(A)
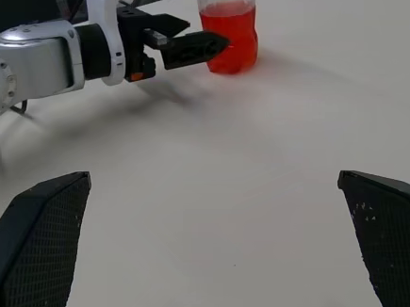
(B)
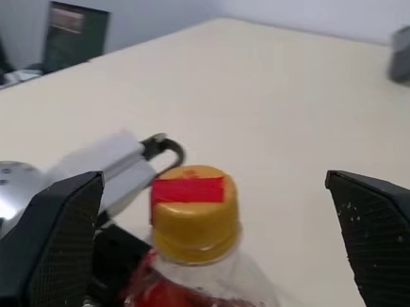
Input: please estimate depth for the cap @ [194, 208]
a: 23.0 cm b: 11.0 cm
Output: b
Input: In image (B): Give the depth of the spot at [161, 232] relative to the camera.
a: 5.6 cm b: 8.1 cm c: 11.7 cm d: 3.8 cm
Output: c
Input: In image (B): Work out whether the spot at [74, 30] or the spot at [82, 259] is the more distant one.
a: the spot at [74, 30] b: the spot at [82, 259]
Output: a
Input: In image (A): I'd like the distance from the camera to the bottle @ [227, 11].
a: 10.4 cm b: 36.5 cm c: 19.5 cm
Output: b
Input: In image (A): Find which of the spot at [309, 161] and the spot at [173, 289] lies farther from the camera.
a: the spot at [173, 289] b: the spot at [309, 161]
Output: b
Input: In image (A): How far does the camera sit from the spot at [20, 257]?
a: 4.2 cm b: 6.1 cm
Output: b
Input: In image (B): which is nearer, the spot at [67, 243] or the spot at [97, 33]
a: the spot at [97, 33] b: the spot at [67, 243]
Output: b
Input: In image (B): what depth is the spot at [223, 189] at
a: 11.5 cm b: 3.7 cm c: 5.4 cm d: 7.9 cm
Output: a
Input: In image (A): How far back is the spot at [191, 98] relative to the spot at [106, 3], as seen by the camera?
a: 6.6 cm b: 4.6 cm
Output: a
